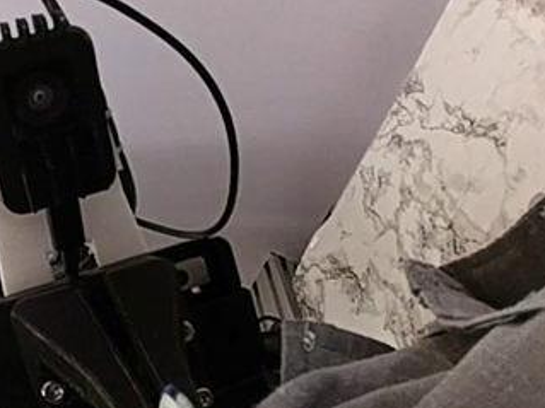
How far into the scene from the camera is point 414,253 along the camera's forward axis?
0.421 m

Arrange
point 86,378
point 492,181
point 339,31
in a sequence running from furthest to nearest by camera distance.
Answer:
1. point 339,31
2. point 492,181
3. point 86,378

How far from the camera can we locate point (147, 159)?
608 millimetres

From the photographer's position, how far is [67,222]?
17.3 cm

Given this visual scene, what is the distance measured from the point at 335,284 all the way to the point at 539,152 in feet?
0.759

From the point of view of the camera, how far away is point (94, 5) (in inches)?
21.02

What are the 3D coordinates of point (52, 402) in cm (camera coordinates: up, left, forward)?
(-5.4, 5.9, 14.5)

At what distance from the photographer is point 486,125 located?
0.397 m

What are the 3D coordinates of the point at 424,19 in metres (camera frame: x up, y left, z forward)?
(0.193, -0.162, 0.589)

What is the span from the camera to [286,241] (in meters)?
0.668

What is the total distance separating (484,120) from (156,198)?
0.362 meters

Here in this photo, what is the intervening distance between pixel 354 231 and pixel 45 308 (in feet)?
1.290

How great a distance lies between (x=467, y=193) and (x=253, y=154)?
0.281 m

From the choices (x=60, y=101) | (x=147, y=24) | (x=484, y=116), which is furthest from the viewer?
(x=147, y=24)

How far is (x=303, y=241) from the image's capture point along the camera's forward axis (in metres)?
0.670

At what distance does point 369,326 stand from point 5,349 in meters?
0.321

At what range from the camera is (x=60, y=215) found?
0.561 feet

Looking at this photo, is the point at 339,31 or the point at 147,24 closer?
the point at 147,24

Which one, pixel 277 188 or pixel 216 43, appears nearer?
pixel 216 43

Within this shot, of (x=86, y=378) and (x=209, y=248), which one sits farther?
(x=209, y=248)

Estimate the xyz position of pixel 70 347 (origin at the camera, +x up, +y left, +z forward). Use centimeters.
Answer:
(-3.5, 4.8, 13.3)

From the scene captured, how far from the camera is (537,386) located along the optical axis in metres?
0.100

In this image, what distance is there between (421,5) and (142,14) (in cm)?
28.6
